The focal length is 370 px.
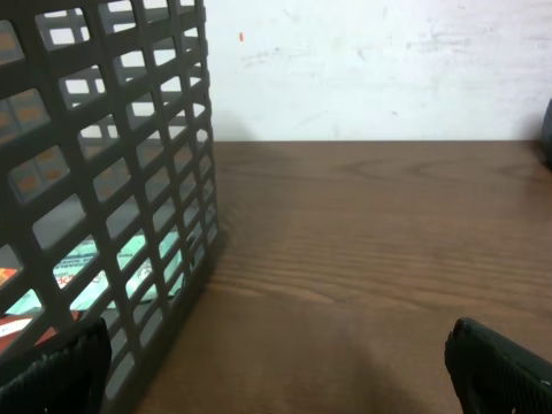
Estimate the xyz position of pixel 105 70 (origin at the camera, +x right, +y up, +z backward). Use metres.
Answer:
(-0.078, 0.062, -0.170)

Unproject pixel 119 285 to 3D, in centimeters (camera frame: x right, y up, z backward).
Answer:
(-8.5, -4.3, -20.2)

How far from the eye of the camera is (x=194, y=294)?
329 millimetres

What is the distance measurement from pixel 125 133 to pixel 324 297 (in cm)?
21.6

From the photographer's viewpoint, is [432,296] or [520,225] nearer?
[432,296]

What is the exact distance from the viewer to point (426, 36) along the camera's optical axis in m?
0.513

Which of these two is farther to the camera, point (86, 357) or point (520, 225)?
point (520, 225)

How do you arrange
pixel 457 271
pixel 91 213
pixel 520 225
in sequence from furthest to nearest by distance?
pixel 520 225 > pixel 457 271 > pixel 91 213

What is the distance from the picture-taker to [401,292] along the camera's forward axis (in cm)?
32.3

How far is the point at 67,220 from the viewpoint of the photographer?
0.545 ft

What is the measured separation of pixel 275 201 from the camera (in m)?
0.470

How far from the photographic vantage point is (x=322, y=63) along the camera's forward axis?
0.559 meters

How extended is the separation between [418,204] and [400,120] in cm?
19.7

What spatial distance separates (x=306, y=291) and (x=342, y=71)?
1.197ft

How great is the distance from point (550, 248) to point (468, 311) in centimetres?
12.4

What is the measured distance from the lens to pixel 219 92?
2.014 ft

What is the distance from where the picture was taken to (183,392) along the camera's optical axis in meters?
0.263
